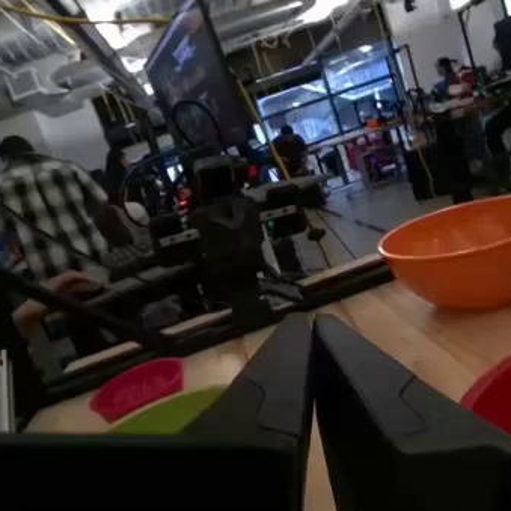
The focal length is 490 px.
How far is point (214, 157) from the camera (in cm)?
62.7
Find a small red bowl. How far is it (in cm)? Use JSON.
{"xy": [146, 382], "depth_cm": 61.7}
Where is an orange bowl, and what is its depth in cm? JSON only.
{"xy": [472, 253], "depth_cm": 50.3}
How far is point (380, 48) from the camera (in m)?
5.342
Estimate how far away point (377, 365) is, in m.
0.078
